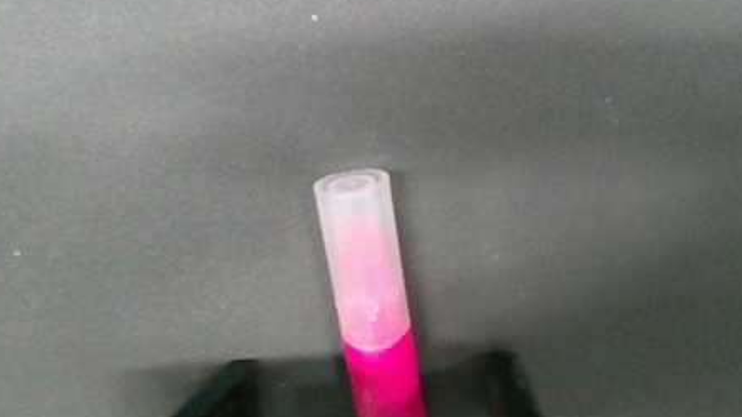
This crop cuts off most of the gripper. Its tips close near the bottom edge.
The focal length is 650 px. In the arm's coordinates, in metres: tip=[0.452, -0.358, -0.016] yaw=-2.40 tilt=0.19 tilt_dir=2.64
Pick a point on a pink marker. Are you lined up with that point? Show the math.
Pink marker: at (355, 204)
Spot straight below the gripper: (369, 413)
Gap right in the picture ≈ 0.000 m
Gap up in the picture ≈ 0.062 m
Picture right, in the arm's axes = (cos(yaw), sin(yaw)) = (cos(-2.40), sin(-2.40)) = (-0.737, -0.675)
Picture up, in the arm's axes = (-sin(yaw), cos(yaw)) = (0.675, -0.737)
Move = gap right × picture right + gap up × picture up = 0.000 × (-0.737, -0.675) + 0.062 × (0.675, -0.737) = (0.042, -0.046) m
Target = tip + move = (0.452, -0.358) + (0.042, -0.046) = (0.494, -0.404) m
Distance to move = √(0.042² + (-0.046)²) = 0.062 m
Lined up (within 0.02 m)? 0.062 ≥ 0.02, so no
